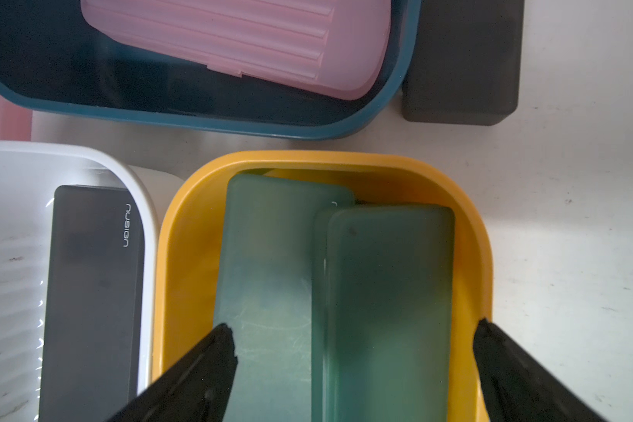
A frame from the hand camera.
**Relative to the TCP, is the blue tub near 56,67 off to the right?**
No.

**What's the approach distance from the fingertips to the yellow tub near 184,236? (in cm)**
4.8 centimeters.

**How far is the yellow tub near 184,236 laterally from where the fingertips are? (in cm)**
9.0 centimeters left.

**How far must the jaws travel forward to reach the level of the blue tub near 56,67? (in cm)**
12.3 centimeters.

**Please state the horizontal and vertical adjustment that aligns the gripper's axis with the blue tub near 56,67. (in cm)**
19.9 centimeters left and 7.9 centimeters up.

